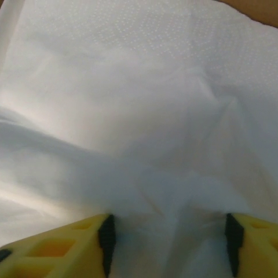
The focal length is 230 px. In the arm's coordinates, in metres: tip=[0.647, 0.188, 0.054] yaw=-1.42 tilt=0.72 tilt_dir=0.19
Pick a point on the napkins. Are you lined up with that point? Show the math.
Napkins: at (154, 104)
Where the gripper would land if lowered straight down: (169, 225)
Gap right in the image ≈ -0.005 m
Gap up in the image ≈ 0.046 m
Image right, in the arm's axes = (cos(yaw), sin(yaw)) = (cos(-1.42), sin(-1.42)) = (0.150, -0.989)
Image up, in the arm's axes = (-sin(yaw), cos(yaw)) = (0.989, 0.150)
Move = gap right × image right + gap up × image up = -0.005 × (0.150, -0.989) + 0.046 × (0.989, 0.150) = (0.045, 0.012) m
Goal = tip + move = (0.647, 0.188) + (0.045, 0.012) = (0.692, 0.200) m
Distance to move = √(0.045² + 0.012²) = 0.047 m
Lined up (within 0.02 m)? 0.047 ≥ 0.02, so no
